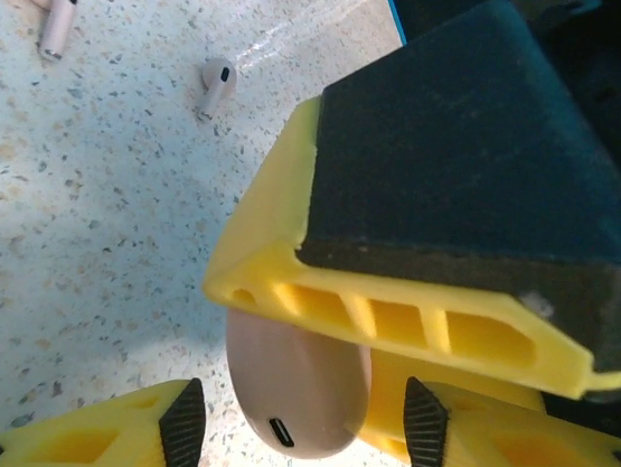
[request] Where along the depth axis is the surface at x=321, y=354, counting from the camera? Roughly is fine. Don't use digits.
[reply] Eight centimetres
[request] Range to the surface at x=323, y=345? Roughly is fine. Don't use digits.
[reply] Eight centimetres
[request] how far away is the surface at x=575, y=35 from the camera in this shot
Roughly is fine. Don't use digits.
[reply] Seven centimetres
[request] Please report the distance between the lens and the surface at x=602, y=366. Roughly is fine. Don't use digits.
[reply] Five centimetres
